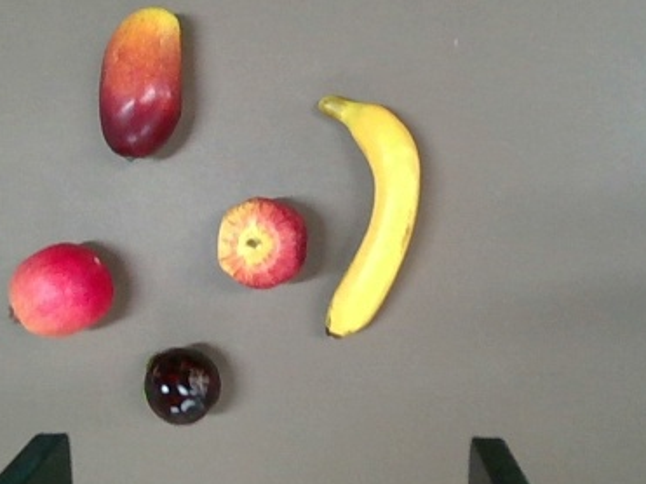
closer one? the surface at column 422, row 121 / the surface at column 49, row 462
the surface at column 49, row 462
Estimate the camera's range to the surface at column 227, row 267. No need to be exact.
51 centimeters
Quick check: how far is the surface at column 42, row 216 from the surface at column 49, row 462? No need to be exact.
49 centimeters
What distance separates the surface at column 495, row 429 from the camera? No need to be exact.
54 centimeters
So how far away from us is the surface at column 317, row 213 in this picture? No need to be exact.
56 centimeters
